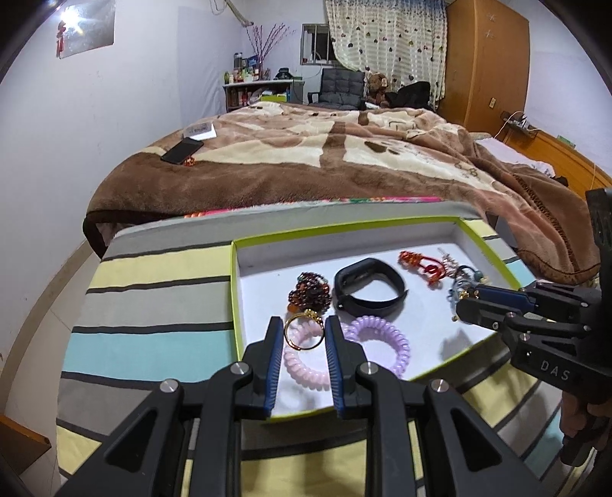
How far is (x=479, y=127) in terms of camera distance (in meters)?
1.21

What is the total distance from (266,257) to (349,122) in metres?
1.02

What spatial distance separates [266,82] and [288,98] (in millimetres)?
289

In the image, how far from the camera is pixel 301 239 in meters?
0.22

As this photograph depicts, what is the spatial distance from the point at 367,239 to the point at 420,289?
2.99 inches

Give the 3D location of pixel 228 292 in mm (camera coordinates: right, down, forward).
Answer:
(-67, 27, 202)

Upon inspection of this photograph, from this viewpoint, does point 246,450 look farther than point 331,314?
No

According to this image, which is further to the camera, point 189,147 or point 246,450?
point 189,147

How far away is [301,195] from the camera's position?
1.450 feet

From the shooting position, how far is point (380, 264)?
0.687 feet

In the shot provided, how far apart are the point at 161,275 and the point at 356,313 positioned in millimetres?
191

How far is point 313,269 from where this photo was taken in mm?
223

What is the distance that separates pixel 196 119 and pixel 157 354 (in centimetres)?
213.3

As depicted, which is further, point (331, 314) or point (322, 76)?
point (322, 76)

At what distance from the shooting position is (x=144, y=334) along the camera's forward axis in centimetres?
16.2

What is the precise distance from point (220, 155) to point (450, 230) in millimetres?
616

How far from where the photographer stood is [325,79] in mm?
1852

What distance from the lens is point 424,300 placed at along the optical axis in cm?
19.7

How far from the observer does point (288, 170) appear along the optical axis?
1.694 ft

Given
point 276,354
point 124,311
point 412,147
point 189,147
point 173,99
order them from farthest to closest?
point 173,99
point 412,147
point 189,147
point 124,311
point 276,354

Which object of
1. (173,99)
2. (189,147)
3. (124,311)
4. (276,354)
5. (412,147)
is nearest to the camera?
(276,354)

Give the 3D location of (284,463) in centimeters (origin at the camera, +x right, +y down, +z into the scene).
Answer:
(-1.1, 12.3, 10.5)

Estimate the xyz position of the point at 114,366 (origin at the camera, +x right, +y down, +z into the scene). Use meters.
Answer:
(-0.157, 0.087, 0.135)
